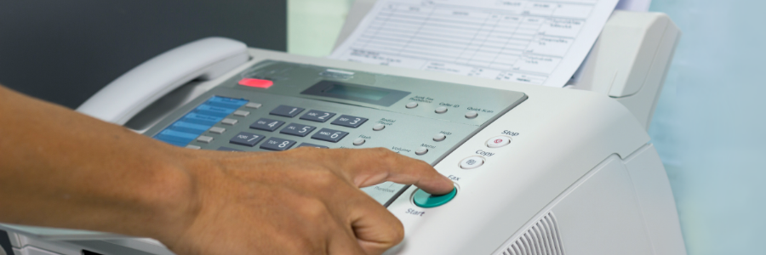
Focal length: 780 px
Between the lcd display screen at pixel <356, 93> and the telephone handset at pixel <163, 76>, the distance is 0.16 m.
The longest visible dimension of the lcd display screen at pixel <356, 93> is 0.08 m.
